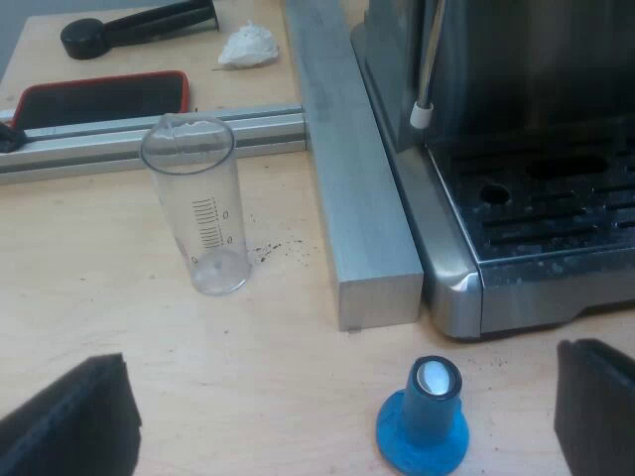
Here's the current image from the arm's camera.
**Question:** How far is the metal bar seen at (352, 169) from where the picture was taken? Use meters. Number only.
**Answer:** 0.414

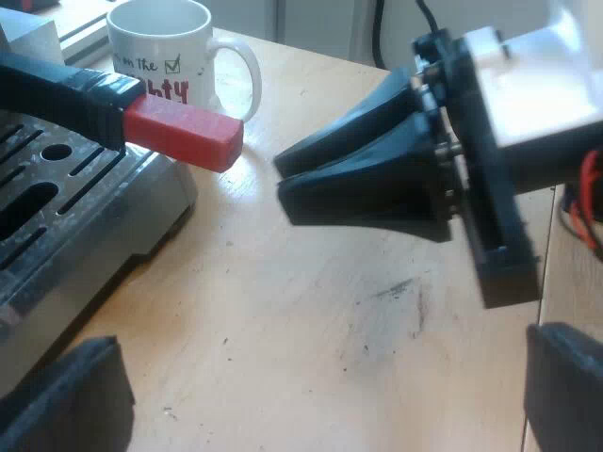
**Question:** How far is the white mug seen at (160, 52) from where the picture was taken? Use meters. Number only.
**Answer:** 0.435

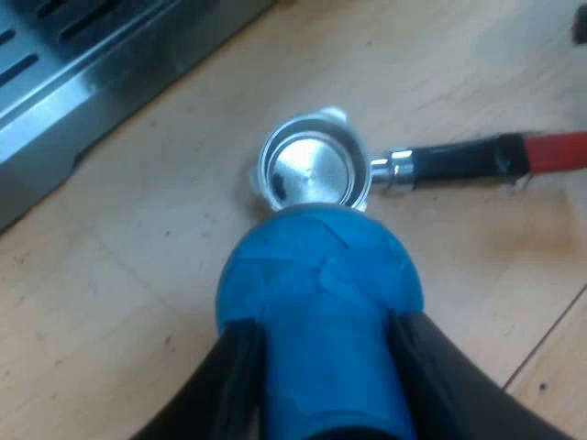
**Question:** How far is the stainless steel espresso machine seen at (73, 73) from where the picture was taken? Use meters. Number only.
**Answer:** 0.260

